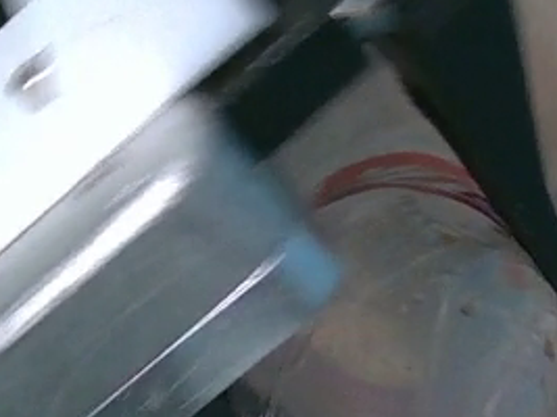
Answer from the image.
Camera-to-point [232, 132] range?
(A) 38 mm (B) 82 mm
B
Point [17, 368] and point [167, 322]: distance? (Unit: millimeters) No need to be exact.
14 mm
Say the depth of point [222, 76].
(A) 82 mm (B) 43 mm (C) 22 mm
A
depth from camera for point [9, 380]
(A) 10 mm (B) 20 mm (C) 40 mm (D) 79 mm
D
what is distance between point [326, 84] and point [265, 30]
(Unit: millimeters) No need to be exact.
8 mm
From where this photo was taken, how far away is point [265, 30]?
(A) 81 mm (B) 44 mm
A
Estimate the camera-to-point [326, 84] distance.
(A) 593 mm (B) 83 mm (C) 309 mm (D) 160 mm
B
